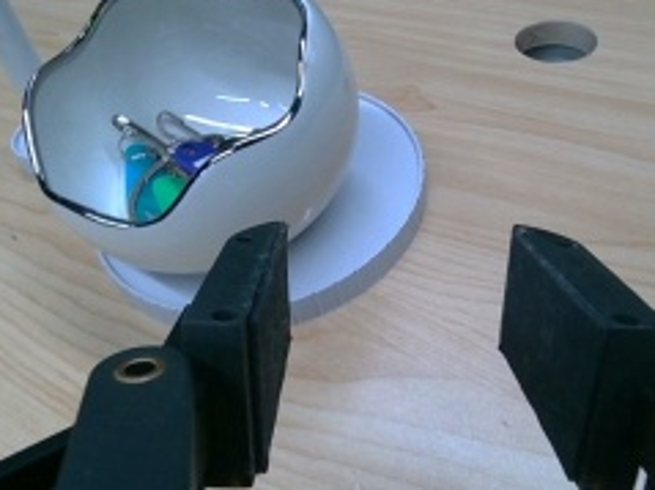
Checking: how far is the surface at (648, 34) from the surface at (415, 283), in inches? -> about 9.3 in
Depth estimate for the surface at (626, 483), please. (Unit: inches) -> about 3.1 in
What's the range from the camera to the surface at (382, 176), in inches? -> about 11.4 in
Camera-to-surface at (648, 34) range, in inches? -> about 14.1 in
